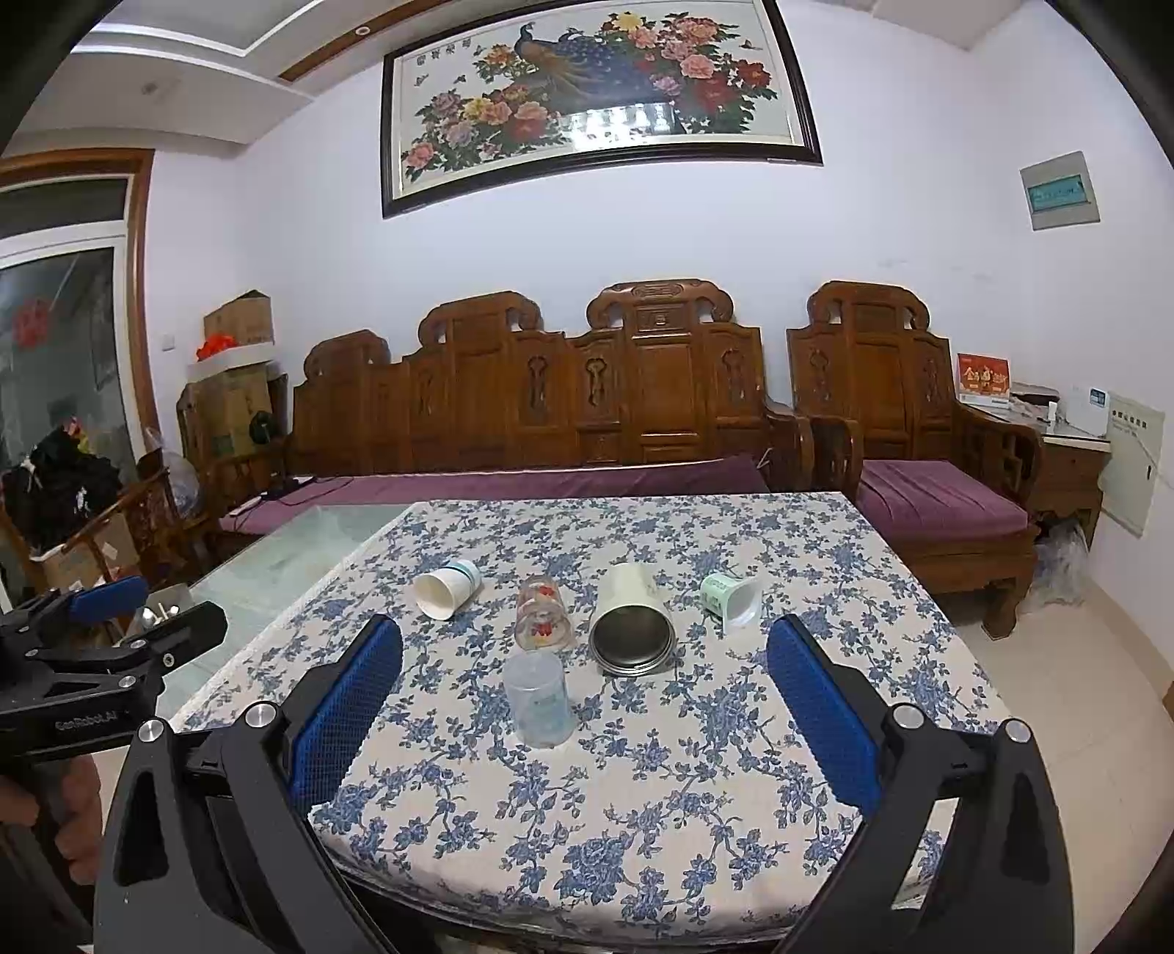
(1) If the box drawn around the white paper cup at pixel (445, 585) is expanded until it covers the small green cup at pixel (731, 599) too, which vertical edge of the box stays where it was, the left or right one? Answer in JSON.
Solution: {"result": "left"}
(2) If a ripple spread out evenly in all directions from the camera, which object would it pass first, the small green cup at pixel (731, 599) or the armchair at pixel (940, 506)? Answer in JSON.
Solution: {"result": "the small green cup"}
(3) If the image were spun a whole turn in its own plane, would the small green cup at pixel (731, 599) lie to the right or left of the armchair at pixel (940, 506)? Answer in JSON.
Solution: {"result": "left"}
(4) After turning the printed photo 180 degrees, which side of the armchair at pixel (940, 506) is the white paper cup at pixel (445, 585) on, left or right? Answer in JSON.
Solution: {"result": "right"}
